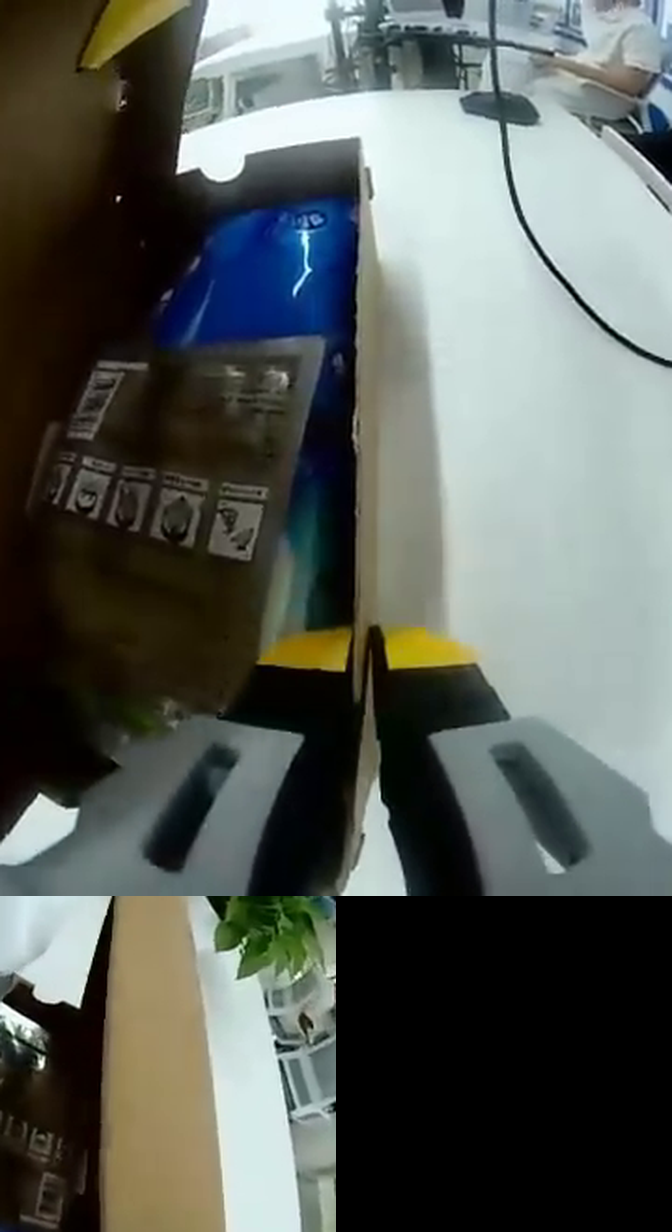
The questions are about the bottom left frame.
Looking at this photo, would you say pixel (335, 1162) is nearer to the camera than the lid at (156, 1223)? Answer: No
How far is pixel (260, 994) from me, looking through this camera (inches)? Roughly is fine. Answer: I'd estimate 47in.
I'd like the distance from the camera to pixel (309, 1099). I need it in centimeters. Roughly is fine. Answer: 239cm.
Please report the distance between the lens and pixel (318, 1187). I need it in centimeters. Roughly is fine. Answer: That's 365cm.
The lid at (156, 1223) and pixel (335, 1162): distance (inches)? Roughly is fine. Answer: Roughly 122in.
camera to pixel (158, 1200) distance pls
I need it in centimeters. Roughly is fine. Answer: I'd say 10cm.
